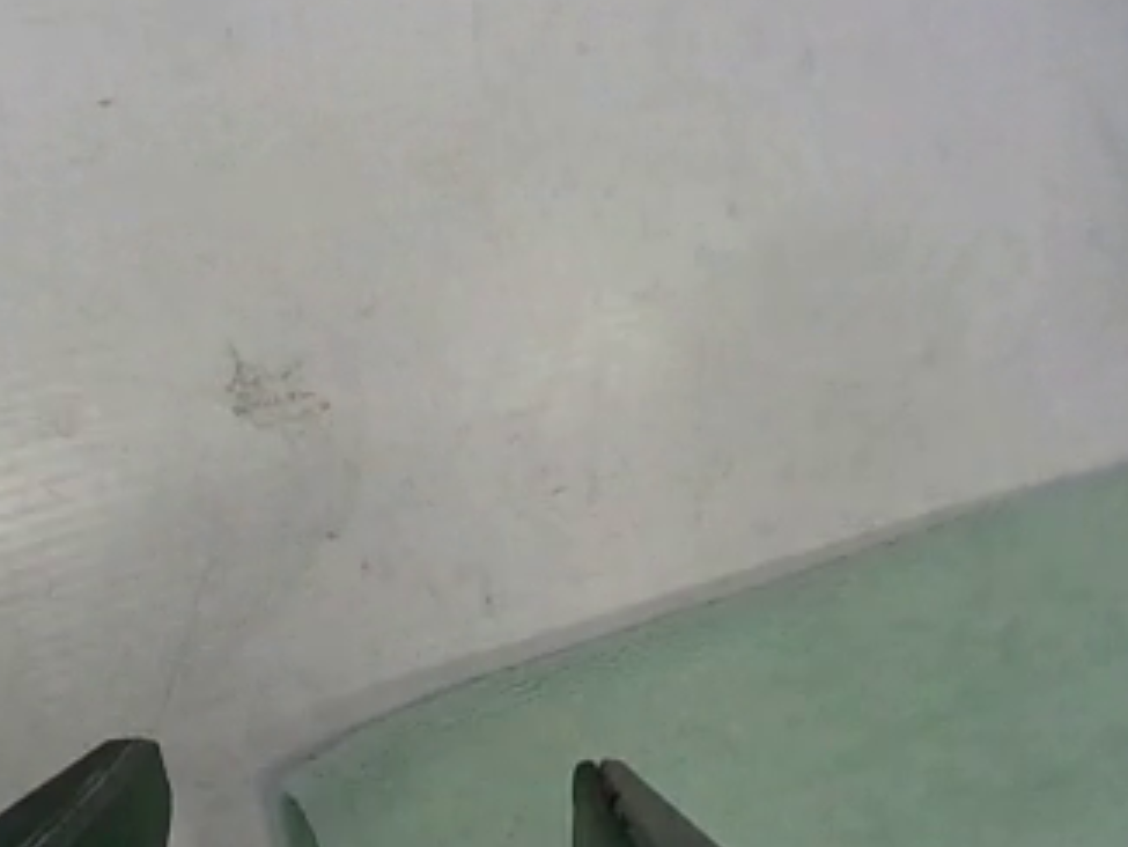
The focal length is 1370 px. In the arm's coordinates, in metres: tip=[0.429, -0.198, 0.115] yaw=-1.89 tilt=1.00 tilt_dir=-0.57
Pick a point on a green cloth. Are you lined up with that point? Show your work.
Green cloth: pixel (1022, 734)
Where the gripper would land if lowered straight down: (185, 757)
Gap right in the image ~ 0.189 m
Gap up in the image ~ 0.005 m
Image right, in the arm's axes = (cos(yaw), sin(yaw)) = (cos(-1.89), sin(-1.89)) = (-0.314, -0.949)
Image up, in the arm's axes = (-sin(yaw), cos(yaw)) = (0.949, -0.314)
Move = gap right * image right + gap up * image up = 0.189 * (-0.314, -0.949) + 0.005 * (0.949, -0.314) = (-0.055, -0.181) m
Goal = tip + move = (0.429, -0.198) + (-0.055, -0.181) = (0.374, -0.379) m
Distance to move = sqrt((-0.055)**2 + (-0.181)**2) = 0.189 m
Lined up (within 0.02 m)? 0.189 >= 0.02, so no
